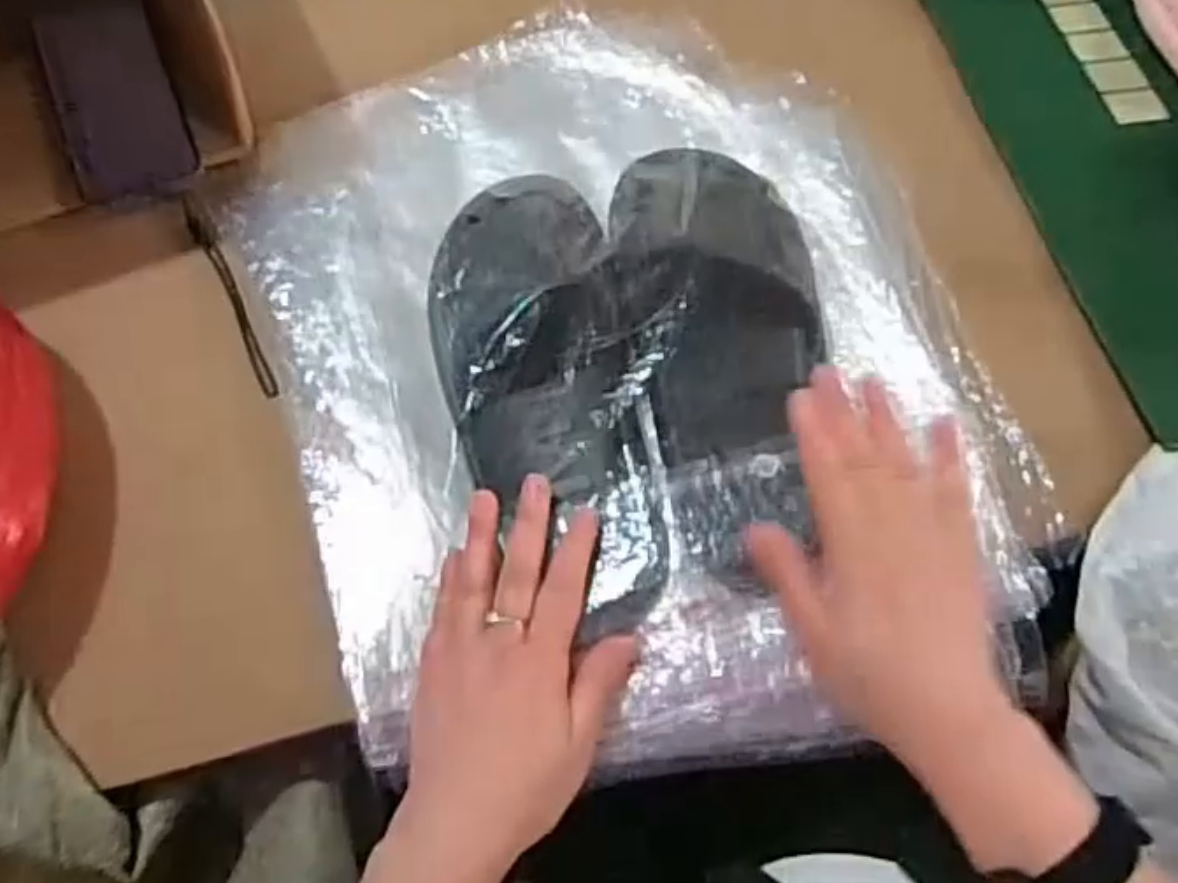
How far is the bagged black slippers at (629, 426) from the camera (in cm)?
53.6
